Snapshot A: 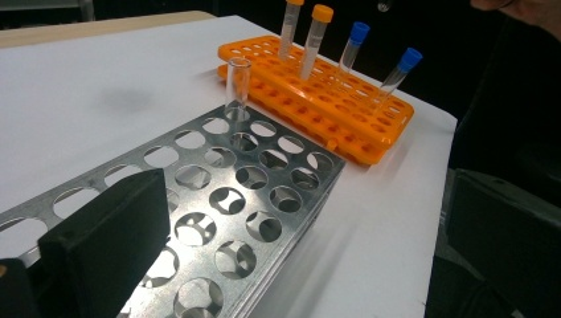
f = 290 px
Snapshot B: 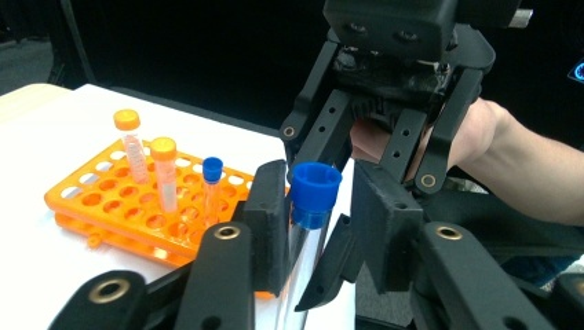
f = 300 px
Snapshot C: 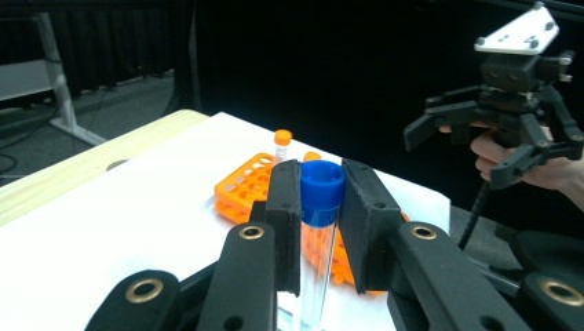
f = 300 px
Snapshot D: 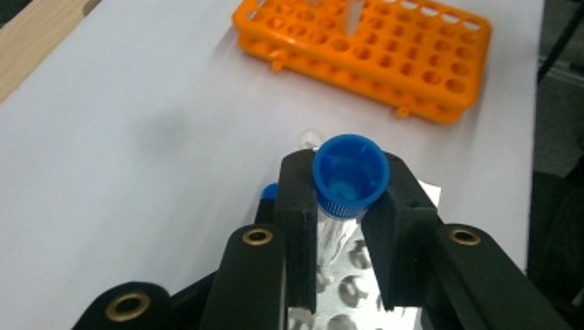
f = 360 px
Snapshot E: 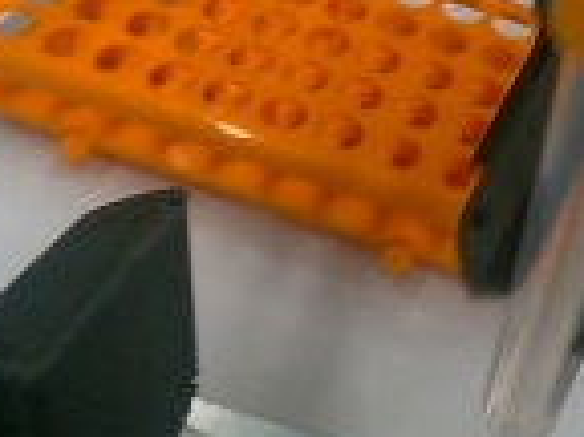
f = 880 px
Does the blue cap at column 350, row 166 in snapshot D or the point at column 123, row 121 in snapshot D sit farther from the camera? The point at column 123, row 121 in snapshot D.
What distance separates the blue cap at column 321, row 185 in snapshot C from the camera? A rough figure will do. 94 mm.
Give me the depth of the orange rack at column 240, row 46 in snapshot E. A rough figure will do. 349 mm.
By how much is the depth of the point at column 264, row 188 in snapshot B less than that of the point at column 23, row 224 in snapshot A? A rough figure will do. 95 mm.
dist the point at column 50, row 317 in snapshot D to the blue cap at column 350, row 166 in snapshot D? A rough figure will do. 284 mm.
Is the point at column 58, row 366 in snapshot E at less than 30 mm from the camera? No.
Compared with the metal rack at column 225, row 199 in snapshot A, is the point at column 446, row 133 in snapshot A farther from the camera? Yes.
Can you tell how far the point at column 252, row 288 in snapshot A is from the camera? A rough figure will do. 119 mm.
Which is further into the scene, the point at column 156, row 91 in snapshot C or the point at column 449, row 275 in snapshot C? The point at column 156, row 91 in snapshot C.
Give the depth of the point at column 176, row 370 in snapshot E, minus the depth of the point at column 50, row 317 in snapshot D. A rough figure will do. -173 mm.
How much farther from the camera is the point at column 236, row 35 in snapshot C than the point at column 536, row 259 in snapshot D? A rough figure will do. 886 mm.
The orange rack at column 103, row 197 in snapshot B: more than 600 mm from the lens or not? No.
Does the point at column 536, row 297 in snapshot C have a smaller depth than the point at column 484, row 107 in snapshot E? Yes.
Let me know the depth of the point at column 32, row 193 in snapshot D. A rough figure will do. 315 mm.
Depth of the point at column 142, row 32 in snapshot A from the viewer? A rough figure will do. 448 mm.
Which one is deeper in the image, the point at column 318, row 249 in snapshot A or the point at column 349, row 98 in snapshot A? The point at column 349, row 98 in snapshot A.
